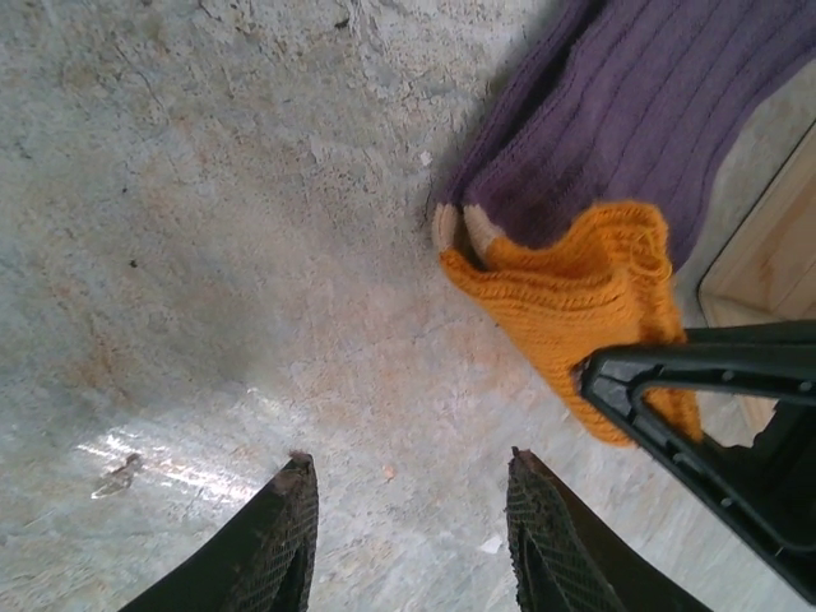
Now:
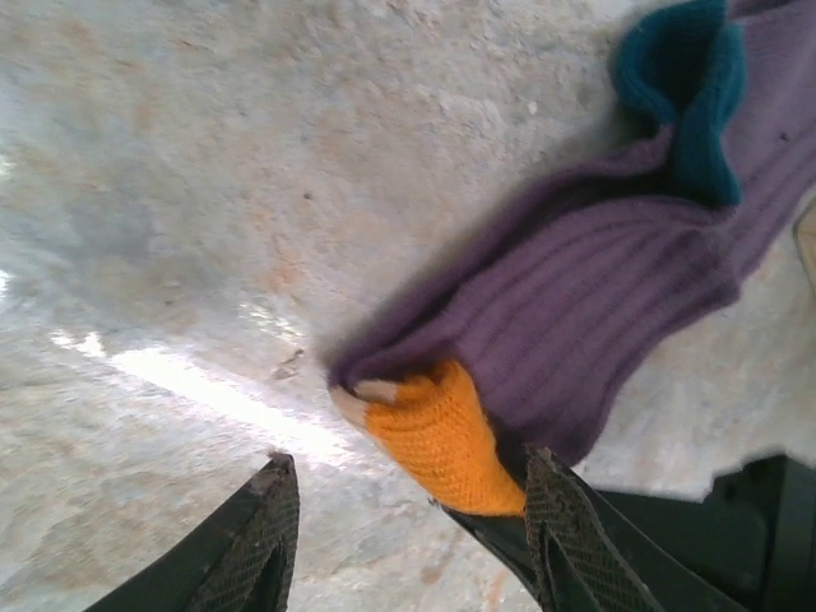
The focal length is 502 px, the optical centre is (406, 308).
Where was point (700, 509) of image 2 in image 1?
moved
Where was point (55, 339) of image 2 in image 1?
out of view
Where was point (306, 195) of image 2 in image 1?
[131, 262]
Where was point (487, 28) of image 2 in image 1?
[366, 65]
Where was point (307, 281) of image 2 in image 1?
[139, 369]
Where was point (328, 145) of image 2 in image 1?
[159, 199]
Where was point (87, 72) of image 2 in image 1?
out of view
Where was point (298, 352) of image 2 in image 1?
[131, 459]
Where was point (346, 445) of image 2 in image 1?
hidden
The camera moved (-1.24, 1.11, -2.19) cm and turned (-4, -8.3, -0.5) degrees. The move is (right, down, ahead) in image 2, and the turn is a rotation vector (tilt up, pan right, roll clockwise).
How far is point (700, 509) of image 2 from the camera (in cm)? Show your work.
Match in image 1: it moved, so can't triangulate
Depth ≈ 13.0 cm
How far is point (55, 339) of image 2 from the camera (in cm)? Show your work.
Match in image 1: out of view, so can't triangulate
Depth ≈ 10.4 cm
